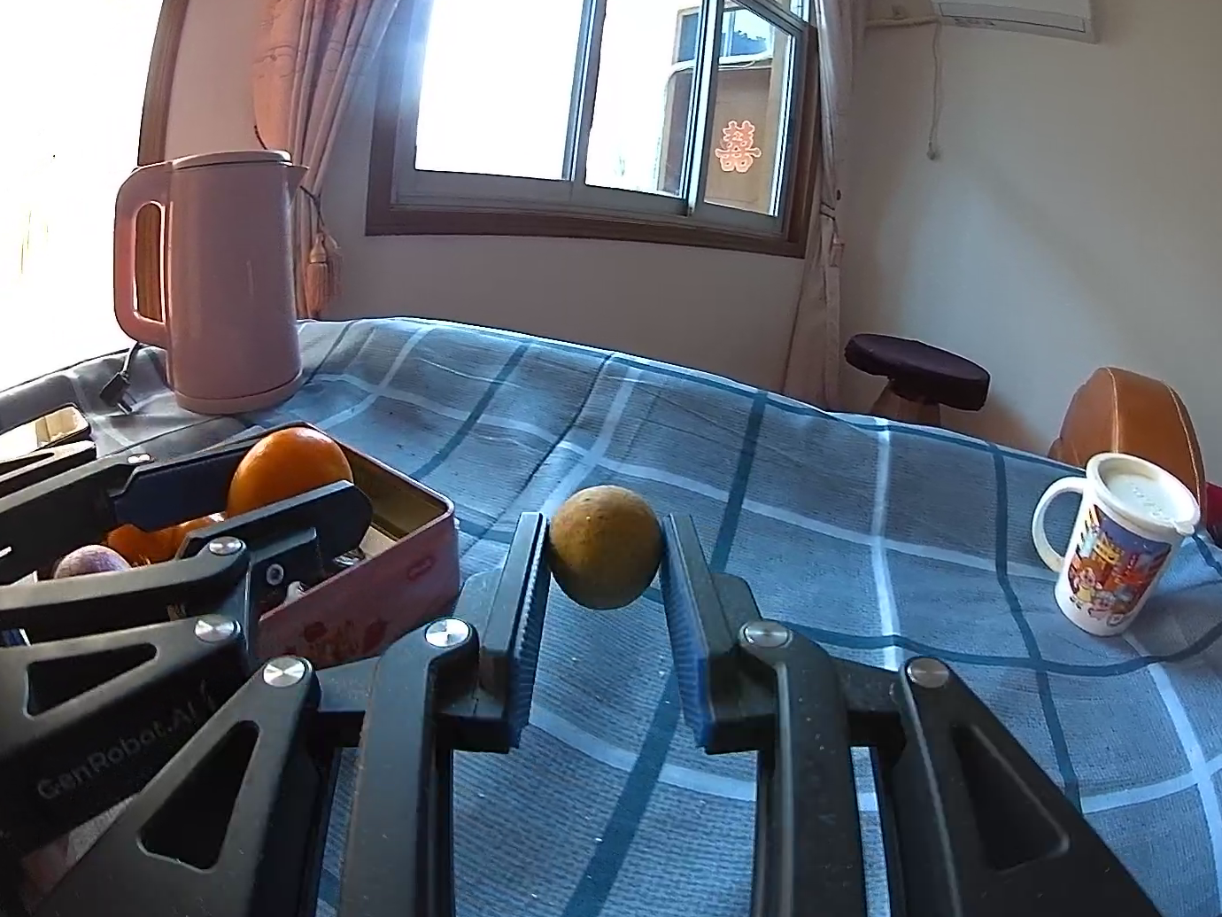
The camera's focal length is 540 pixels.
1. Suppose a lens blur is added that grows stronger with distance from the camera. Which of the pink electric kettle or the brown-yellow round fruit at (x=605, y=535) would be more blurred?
The pink electric kettle
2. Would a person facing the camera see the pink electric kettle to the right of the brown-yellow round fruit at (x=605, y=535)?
Yes
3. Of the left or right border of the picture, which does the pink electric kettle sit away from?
Right
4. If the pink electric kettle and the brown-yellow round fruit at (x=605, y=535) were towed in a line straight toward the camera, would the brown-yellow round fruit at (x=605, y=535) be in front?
Yes
